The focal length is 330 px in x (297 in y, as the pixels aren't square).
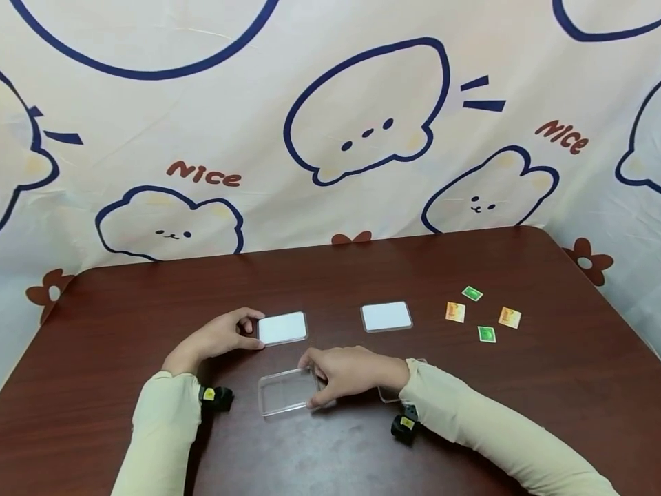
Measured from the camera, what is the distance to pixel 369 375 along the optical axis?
0.405m

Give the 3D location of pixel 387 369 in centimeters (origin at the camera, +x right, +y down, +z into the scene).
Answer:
(7.1, 16.6, 40.1)

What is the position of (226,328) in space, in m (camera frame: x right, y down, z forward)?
(-0.151, 0.129, 0.482)

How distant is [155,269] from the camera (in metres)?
0.693

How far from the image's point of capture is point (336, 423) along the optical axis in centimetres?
44.9

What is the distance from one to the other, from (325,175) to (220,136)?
185 mm

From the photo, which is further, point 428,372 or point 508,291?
point 508,291

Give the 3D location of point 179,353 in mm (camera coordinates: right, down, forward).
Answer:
(-197, 154, 438)

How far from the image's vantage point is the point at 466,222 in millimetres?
693

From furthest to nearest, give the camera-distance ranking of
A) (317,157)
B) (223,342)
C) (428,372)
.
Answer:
(317,157) > (223,342) > (428,372)

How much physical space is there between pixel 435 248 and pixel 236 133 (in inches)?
18.50

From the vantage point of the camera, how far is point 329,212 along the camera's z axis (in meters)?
0.643

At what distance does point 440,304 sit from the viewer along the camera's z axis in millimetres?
579

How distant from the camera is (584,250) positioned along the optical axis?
0.649 metres

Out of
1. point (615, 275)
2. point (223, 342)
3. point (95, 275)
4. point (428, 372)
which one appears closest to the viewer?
point (428, 372)

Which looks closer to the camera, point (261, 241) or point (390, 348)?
point (390, 348)

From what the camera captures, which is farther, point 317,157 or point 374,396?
point 317,157

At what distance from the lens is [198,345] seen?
17.60 inches

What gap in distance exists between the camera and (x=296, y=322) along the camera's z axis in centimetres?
56.1

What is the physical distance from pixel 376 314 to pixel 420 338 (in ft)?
0.274

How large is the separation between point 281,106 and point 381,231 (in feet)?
1.192

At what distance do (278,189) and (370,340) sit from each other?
323 millimetres

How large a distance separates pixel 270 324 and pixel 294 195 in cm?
25.2
